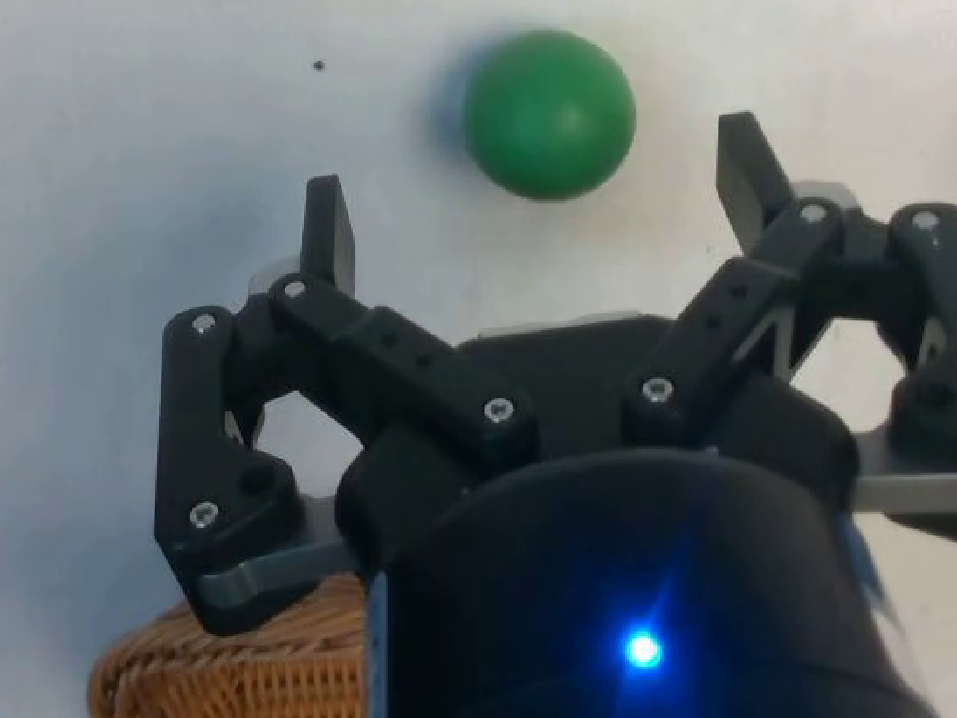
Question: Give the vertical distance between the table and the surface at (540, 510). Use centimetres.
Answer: 19.4 centimetres

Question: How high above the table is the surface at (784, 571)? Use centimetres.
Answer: 20.4 centimetres

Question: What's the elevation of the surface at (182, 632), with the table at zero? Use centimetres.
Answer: 5.9 centimetres

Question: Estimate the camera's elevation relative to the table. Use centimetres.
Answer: 27.7 centimetres

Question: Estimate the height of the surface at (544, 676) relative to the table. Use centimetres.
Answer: 21.4 centimetres

